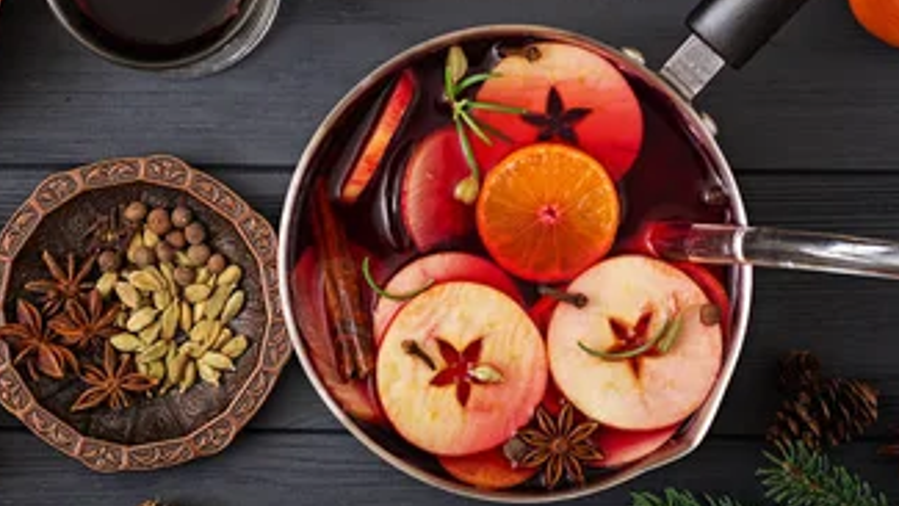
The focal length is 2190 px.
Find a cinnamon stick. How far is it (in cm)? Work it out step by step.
Position in the image: (341, 294)
Edges: (319, 186), (358, 380)
Span in pixels = sqrt((358 - 319)**2 + (380 - 186)**2) = 198 px
True span ~ 7.9 cm
Depth = focal length * true span / span in pixels = 2190 * 7.9 / 198 = 87.4 cm
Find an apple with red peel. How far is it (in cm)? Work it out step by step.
Position in the image: (460, 369)
Edges: (419, 446), (504, 294)
Span in pixels = sqrt((504 - 419)**2 + (446 - 294)**2) = 174 px
True span ~ 6.8 cm
Depth = focal length * true span / span in pixels = 2190 * 6.8 / 174 = 85.6 cm
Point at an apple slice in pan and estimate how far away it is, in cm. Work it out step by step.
Position in the image: (634, 344)
Edges: (593, 266), (679, 421)
Span in pixels = sqrt((679 - 593)**2 + (421 - 266)**2) = 177 px
True span ~ 6.9 cm
Depth = focal length * true span / span in pixels = 2190 * 6.9 / 177 = 85.4 cm
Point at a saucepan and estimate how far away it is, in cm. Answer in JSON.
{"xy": [668, 142], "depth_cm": 86.5}
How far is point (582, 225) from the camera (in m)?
0.855
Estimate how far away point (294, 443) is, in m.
0.957
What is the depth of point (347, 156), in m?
0.875
